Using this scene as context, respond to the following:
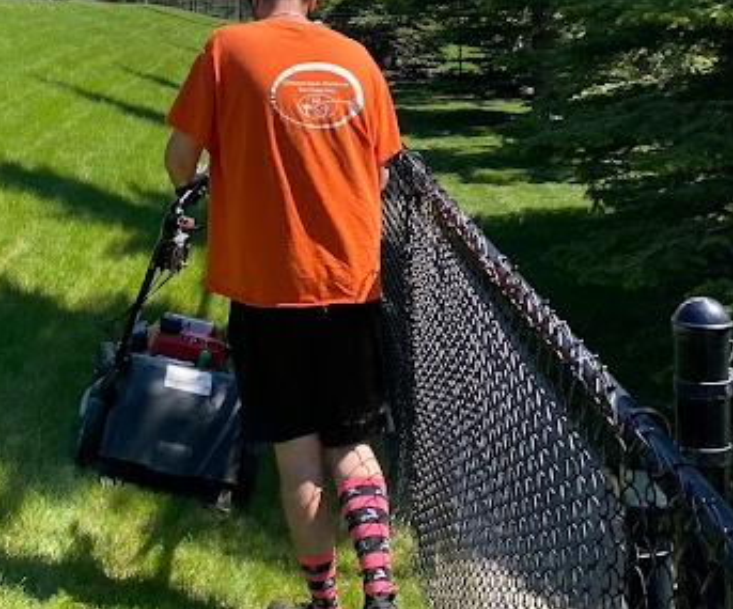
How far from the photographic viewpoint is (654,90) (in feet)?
24.3

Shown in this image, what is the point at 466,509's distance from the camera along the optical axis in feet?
12.1

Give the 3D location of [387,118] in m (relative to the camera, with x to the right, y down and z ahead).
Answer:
(0.06, -0.53, 3.42)

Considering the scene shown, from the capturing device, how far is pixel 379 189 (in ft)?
11.2

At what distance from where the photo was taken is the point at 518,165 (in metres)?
15.9

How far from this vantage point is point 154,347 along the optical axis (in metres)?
4.67

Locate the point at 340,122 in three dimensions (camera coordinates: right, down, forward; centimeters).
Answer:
(-7, -49, 323)

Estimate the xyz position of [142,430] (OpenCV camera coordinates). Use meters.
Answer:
(-0.77, 0.43, 4.10)

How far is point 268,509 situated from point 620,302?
553cm

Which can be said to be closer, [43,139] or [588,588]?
[588,588]

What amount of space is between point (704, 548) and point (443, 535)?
231 cm

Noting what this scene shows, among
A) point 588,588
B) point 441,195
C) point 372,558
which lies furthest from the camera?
point 441,195

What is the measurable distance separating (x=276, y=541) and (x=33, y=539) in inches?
35.2

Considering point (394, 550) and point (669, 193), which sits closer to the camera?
point (394, 550)

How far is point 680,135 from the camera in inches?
259

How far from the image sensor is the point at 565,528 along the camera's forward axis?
9.19 feet

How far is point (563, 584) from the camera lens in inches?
119

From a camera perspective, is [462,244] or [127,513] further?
[127,513]

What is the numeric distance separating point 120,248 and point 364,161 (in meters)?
4.77

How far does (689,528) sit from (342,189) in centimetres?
168

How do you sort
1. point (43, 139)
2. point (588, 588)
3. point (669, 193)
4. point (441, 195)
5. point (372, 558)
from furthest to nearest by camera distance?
point (43, 139)
point (669, 193)
point (441, 195)
point (372, 558)
point (588, 588)

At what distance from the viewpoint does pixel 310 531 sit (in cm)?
337

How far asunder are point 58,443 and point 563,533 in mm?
2379
